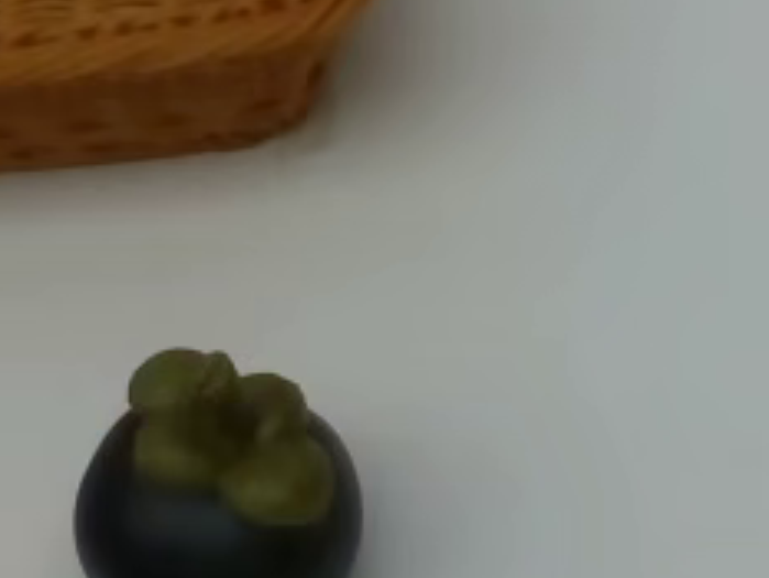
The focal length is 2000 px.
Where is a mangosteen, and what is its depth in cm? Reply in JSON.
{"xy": [222, 516], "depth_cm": 41.1}
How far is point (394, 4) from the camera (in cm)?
59.8
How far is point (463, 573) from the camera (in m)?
0.453
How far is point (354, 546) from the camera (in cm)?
43.1
